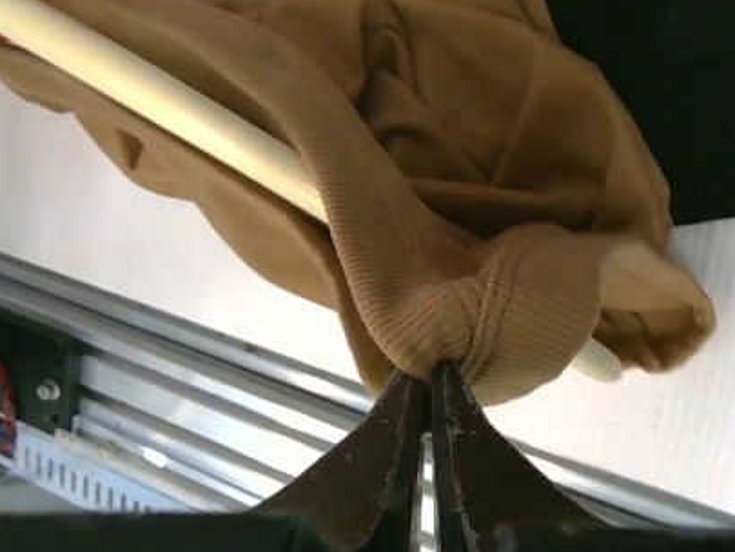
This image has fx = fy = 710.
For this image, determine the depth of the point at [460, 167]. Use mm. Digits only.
308

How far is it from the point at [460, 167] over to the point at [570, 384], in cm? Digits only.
11.6

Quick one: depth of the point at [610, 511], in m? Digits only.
0.333

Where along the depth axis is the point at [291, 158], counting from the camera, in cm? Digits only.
19.3

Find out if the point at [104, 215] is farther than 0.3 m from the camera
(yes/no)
Yes

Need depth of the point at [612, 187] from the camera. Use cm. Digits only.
27.1

